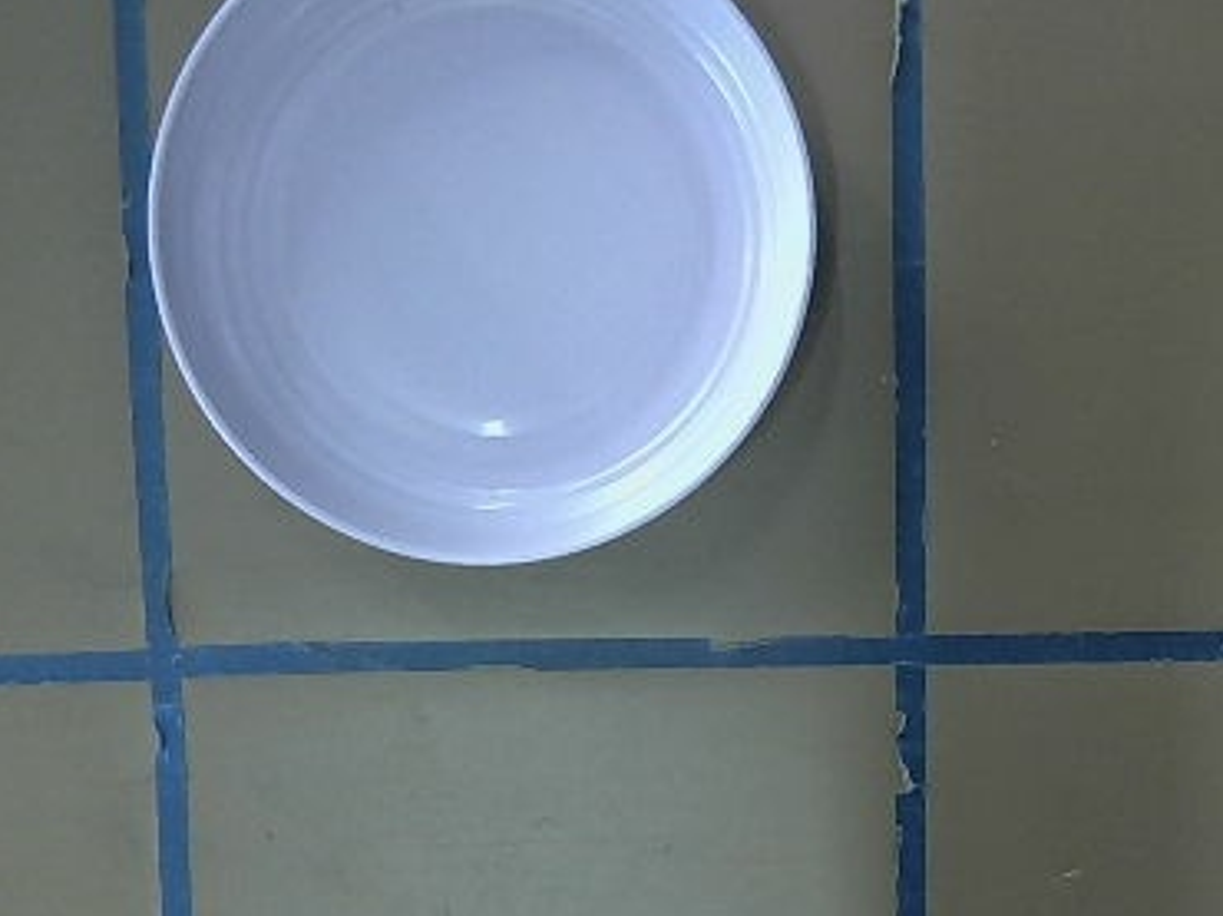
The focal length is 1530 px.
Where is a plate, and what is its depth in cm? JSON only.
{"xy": [484, 176], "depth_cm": 48.2}
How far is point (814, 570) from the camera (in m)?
0.495
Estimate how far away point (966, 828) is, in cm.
50.1
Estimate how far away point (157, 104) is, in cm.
48.5
